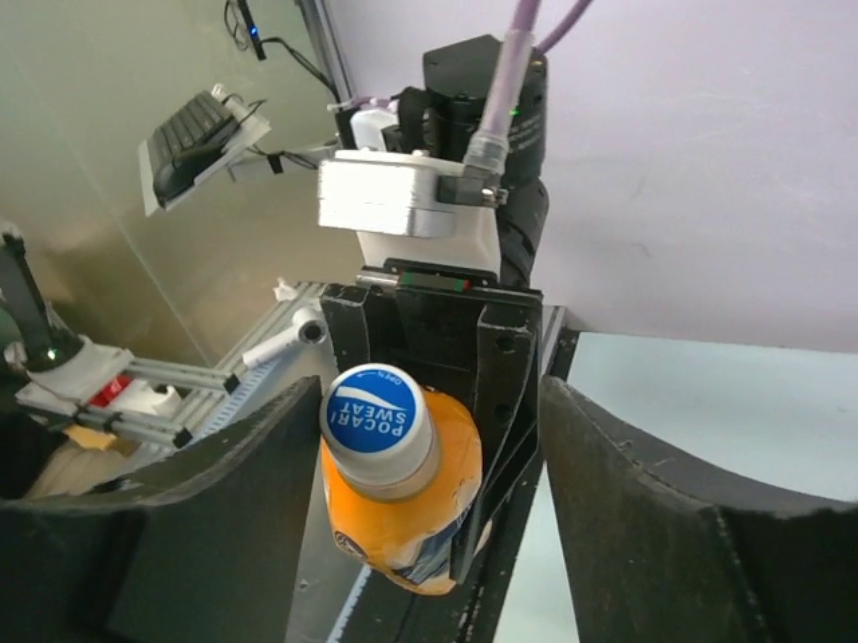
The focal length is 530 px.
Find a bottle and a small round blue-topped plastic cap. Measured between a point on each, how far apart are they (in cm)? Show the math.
Bottle: at (400, 442), depth: about 14.5 cm
Small round blue-topped plastic cap: at (373, 418), depth: about 14.6 cm
Offset in the image plane: about 1.0 cm
Depth offset = 14.6 - 14.5 = 0.1 cm
Straight-line distance = sqrt(offset in the image plane^2 + depth offset^2) = sqrt(1.0^2 + 0.1^2) = 1.0 cm
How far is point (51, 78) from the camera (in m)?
1.15
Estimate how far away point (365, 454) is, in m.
0.14
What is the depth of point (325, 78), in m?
0.75
